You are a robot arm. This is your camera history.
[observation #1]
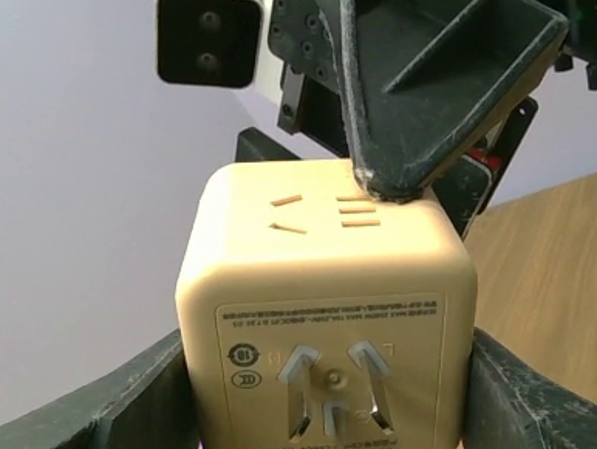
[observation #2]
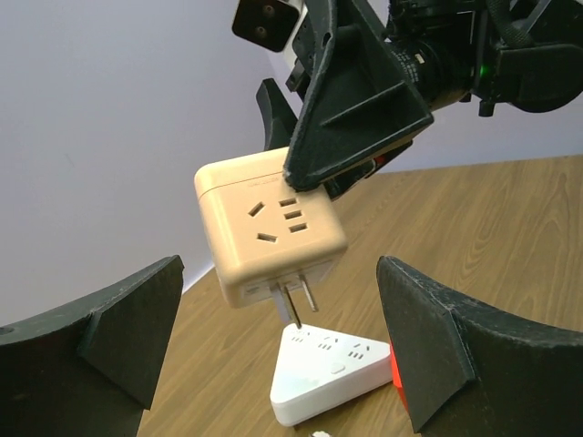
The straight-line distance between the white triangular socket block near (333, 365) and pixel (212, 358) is 22.7 centimeters.
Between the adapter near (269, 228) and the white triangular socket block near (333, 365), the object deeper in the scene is the white triangular socket block.
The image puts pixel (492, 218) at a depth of 53.5 centimeters.
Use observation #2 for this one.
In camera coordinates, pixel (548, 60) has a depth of 22.8 centimeters.
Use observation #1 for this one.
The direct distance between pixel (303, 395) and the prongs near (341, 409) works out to 1.0 centimeters.
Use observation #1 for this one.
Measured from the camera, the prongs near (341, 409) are 12.2 centimeters away.
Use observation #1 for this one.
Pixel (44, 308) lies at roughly 71.0 centimeters from the camera.
